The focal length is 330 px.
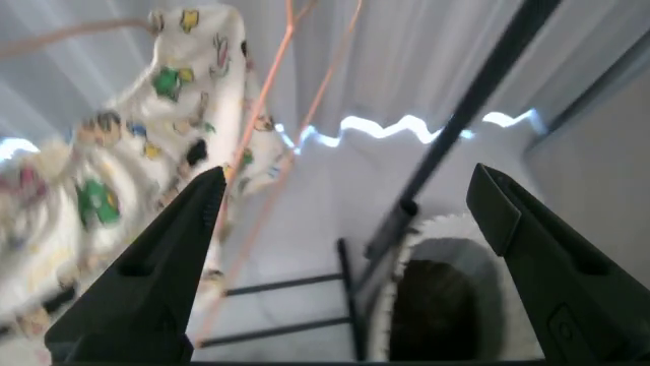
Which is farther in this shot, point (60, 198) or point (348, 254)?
point (348, 254)

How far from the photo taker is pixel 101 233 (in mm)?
285

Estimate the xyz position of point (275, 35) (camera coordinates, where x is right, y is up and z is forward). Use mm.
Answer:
(-145, 454, 1001)

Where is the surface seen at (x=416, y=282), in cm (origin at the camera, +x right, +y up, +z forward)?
(32.2, -33.7, 112.6)

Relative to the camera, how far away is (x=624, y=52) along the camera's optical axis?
1060 mm

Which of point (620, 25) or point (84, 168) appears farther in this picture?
point (620, 25)

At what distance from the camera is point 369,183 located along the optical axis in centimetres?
129.4

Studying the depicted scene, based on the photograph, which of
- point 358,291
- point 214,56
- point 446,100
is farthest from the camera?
point 446,100

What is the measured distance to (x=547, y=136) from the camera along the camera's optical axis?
129.9 cm

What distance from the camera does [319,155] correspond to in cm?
133.6

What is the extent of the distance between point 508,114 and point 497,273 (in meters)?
0.887

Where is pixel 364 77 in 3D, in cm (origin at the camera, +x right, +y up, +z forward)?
(15.4, 39.7, 123.2)

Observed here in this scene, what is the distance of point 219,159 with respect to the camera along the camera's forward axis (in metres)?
0.418

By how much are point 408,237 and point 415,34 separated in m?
0.714

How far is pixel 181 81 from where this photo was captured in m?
0.301

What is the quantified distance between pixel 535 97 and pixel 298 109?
996 mm

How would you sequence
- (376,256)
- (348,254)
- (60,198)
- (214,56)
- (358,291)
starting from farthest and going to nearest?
(348,254)
(358,291)
(376,256)
(214,56)
(60,198)

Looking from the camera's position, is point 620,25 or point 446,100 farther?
point 446,100

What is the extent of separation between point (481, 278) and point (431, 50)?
773 mm

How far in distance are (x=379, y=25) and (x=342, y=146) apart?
485 millimetres

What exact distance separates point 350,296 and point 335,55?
31.36 inches

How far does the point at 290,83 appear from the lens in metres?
1.173

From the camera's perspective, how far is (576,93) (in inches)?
48.18
